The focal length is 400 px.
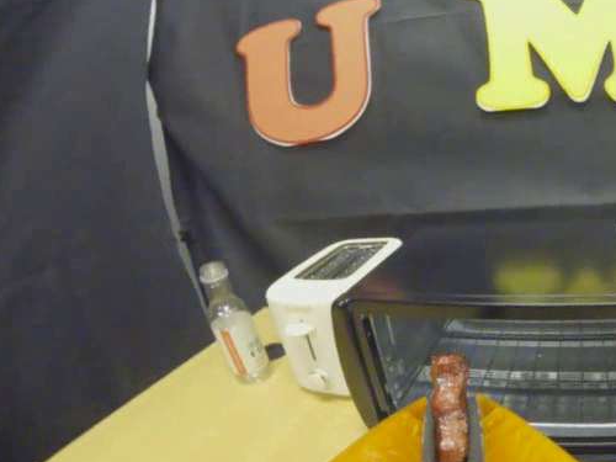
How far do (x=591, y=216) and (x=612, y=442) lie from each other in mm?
409

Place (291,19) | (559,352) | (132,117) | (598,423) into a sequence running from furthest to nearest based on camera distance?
(132,117) > (291,19) > (559,352) > (598,423)

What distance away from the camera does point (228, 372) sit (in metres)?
0.584

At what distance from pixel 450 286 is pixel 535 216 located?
1.166 feet

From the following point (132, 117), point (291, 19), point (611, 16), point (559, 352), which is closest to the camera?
point (559, 352)

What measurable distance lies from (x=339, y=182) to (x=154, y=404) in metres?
0.536

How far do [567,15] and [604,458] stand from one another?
2.269ft

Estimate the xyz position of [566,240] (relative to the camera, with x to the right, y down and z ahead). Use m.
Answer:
(0.244, 0.010, 0.322)

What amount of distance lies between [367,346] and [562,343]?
24.4cm

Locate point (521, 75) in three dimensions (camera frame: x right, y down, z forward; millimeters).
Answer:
(308, -287, 508)

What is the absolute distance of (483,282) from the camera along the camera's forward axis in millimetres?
274

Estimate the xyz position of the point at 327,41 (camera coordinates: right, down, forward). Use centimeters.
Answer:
(0.4, -40.6, 67.5)

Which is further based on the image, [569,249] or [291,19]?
[291,19]

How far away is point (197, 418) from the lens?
0.474 meters

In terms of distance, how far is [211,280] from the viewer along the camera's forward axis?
0.520 m

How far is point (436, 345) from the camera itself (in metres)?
0.406

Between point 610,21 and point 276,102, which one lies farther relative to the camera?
point 276,102

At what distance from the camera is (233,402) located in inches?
19.59

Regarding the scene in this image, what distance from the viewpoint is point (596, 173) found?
1.539 ft

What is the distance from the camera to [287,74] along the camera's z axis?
0.728 metres

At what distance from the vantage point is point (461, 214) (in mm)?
601
